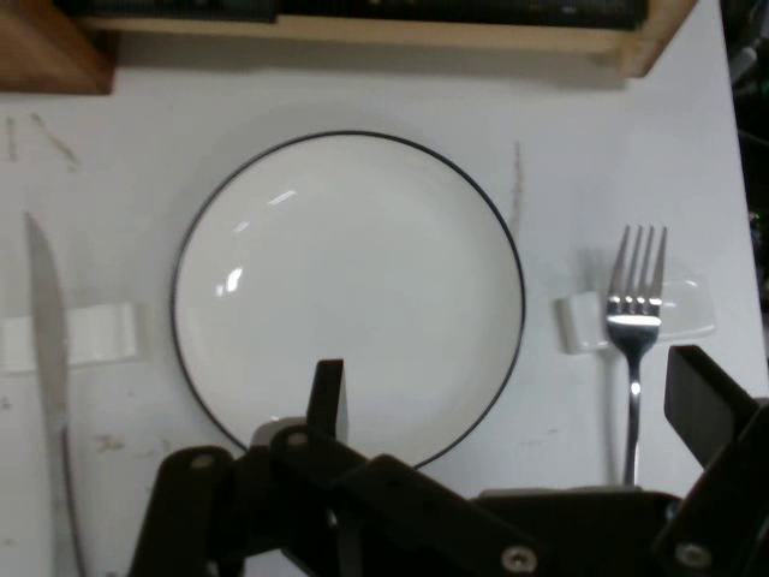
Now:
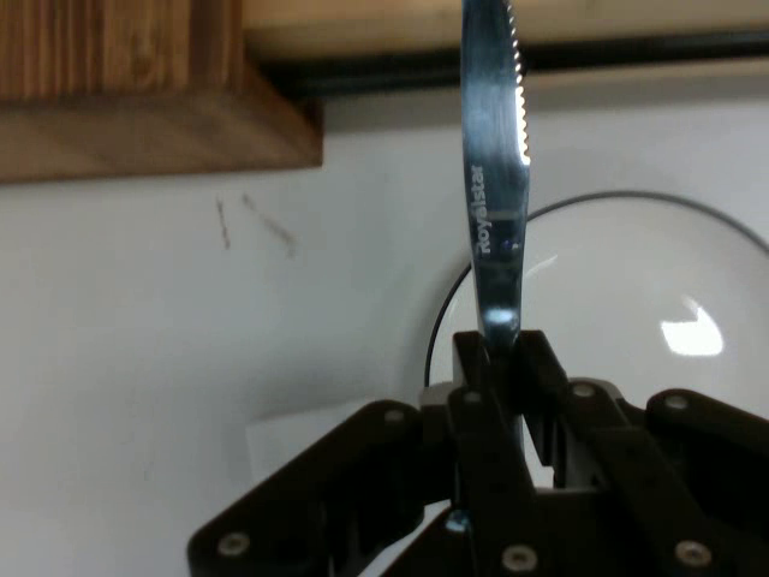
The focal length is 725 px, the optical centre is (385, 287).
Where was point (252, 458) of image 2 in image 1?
[5, 352]
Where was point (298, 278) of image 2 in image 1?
[76, 192]
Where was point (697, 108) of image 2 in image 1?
[441, 76]
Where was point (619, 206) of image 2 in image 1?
[361, 144]
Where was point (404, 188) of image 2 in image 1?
[185, 120]
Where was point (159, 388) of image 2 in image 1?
out of view
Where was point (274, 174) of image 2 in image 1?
[66, 98]
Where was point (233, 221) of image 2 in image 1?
[21, 137]
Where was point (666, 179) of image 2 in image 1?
[411, 133]
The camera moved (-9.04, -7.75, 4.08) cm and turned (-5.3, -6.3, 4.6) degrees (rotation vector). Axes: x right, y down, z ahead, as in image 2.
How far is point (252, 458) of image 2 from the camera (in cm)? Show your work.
In image 1: (5, 352)
Lens distortion: small
Without the rotation = (5, 352) rotated by (5.3, 6.3, -4.6) degrees = (107, 309)
Disparity in y = 309 - 458 = -149 px
Pixels from centre = 309 - 287 = 22 px
Depth = (focal length × move down - pixels from centre × move ahead) / disparity = (725 × (-7.75) - 22 × 4.08) / (-149) = (-5618.75 - 89.76) / (-149) = -5708.51 / (-149) = 38.3 cm
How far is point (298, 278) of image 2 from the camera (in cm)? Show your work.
In image 1: (76, 192)
Lens distortion: small
Without the rotation = (76, 192) rotated by (5.3, 6.3, -4.6) degrees = (154, 150)
Disparity in x = 154 - 298 = -144 px
Pixels from centre = 154 - 385 = -231 px
Depth = (focal length × move right - pixels from centre × move ahead) / disparity = (725 × (-9.04) - (-231) × 4.08) / (-144) = (-6554 - (-942.48)) / (-144) = -5611.52 / (-144) = 39.0 cm
